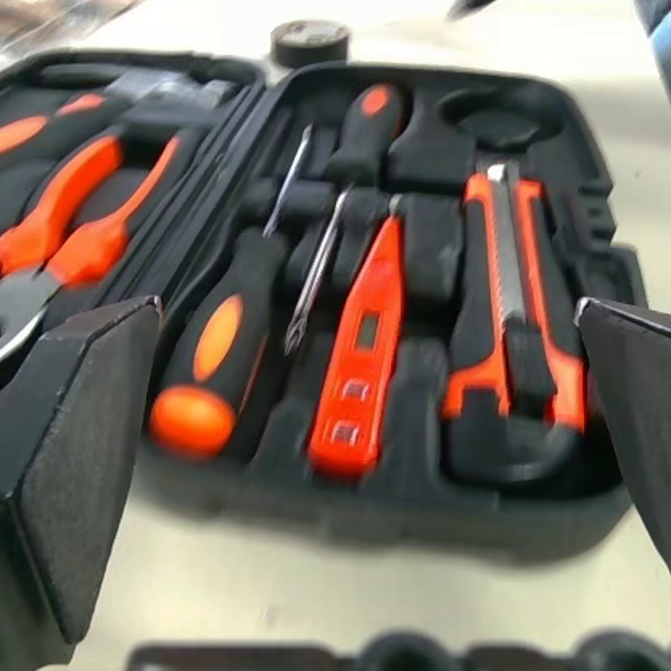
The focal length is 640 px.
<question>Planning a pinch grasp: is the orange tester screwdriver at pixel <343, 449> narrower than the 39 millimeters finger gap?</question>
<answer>yes</answer>
